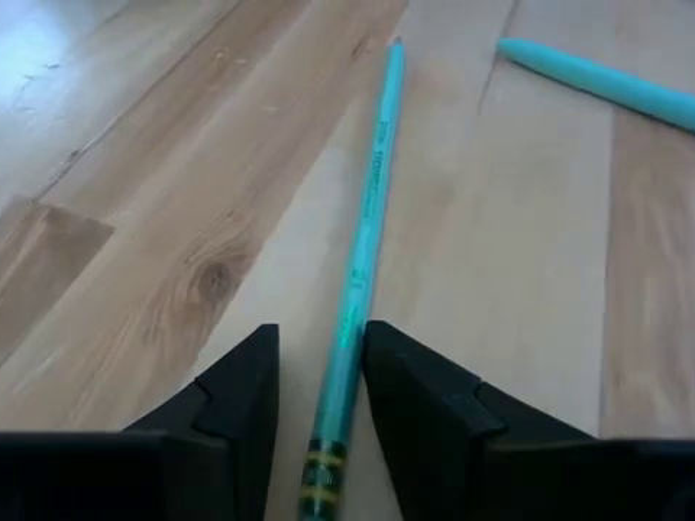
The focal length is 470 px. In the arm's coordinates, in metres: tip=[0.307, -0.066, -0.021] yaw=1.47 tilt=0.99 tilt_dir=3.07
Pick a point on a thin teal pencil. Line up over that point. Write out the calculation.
Thin teal pencil: at (364, 275)
Going straight down, the gripper lands at: (325, 346)
Error right in the picture ≈ 0.009 m
Error up in the picture ≈ 0.016 m
Picture right, in the arm's axes = (cos(yaw), sin(yaw)) = (cos(1.47), sin(1.47)) = (0.101, 0.995)
Picture up, in the arm's axes = (-sin(yaw), cos(yaw)) = (-0.995, 0.101)
Move = error right × picture right + error up × picture up = 0.009 × (0.101, 0.995) + 0.016 × (-0.995, 0.101) = (-0.015, 0.011) m
Goal = tip + move = (0.307, -0.066) + (-0.015, 0.011) = (0.292, -0.055) m
Length of the move = √((-0.015)² + 0.011²) = 0.019 m
Lined up to begin with (within 0.02 m)? 0.019 < 0.02, so yes
